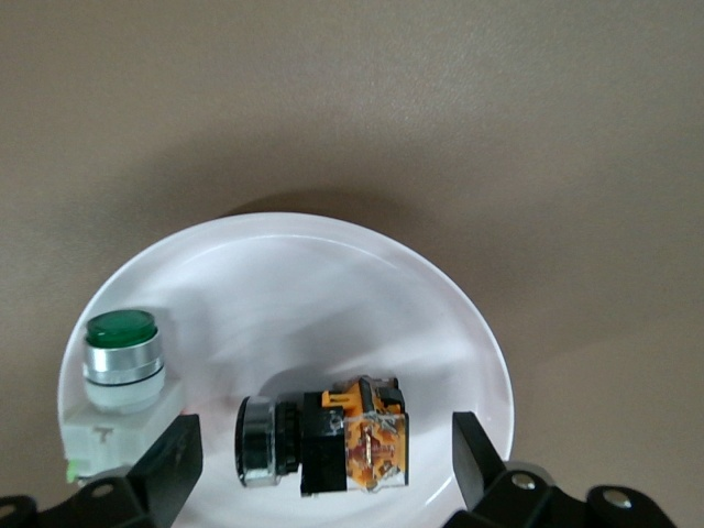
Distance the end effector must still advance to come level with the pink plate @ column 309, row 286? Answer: 18 mm
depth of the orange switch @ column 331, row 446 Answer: 167 mm
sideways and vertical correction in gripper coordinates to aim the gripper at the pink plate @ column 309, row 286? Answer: Left 8 mm; up 49 mm
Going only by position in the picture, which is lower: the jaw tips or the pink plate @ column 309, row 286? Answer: The jaw tips
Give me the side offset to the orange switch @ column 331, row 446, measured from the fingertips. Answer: Right 2 mm
